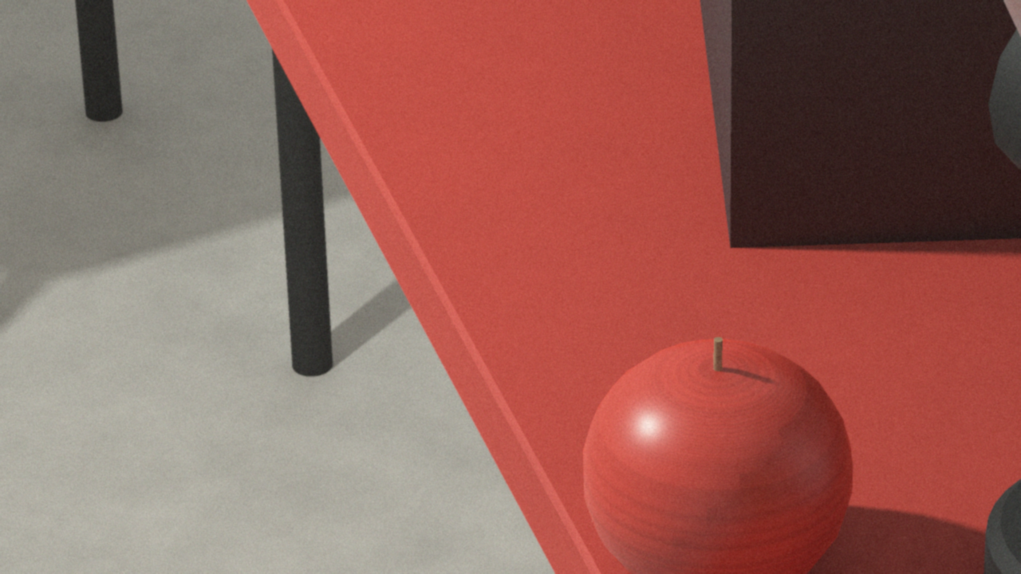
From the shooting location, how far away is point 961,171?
137.8 centimetres

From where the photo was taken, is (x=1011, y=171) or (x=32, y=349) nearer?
(x=1011, y=171)

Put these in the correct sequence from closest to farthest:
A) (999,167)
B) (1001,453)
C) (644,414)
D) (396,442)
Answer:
(644,414), (1001,453), (999,167), (396,442)

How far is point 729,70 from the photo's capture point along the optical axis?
1364 mm

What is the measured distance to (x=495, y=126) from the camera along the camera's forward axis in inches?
57.48

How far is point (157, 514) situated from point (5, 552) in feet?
0.337

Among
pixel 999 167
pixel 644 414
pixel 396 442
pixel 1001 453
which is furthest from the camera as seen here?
pixel 396 442

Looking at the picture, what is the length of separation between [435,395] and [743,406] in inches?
65.12

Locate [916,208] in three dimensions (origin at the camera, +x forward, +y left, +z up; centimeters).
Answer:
(138.5, -13.4, 2.6)

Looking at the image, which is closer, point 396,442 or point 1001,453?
point 1001,453

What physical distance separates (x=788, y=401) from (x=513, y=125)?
0.285 m

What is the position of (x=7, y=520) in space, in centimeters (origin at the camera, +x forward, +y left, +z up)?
(273.8, 32.7, -15.2)

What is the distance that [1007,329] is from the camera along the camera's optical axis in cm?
134.8

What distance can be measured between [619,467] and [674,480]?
19 millimetres

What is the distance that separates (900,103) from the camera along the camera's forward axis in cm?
136.3

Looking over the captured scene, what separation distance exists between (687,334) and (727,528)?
0.169 meters

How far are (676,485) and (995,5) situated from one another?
0.238 metres

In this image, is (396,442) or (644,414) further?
(396,442)

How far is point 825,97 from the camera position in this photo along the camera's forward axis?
1361 millimetres

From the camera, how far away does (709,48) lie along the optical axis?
1476mm

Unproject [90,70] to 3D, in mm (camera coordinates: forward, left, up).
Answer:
(3128, 312, 161)

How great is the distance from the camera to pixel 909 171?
54.22 inches

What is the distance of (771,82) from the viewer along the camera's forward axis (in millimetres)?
1357
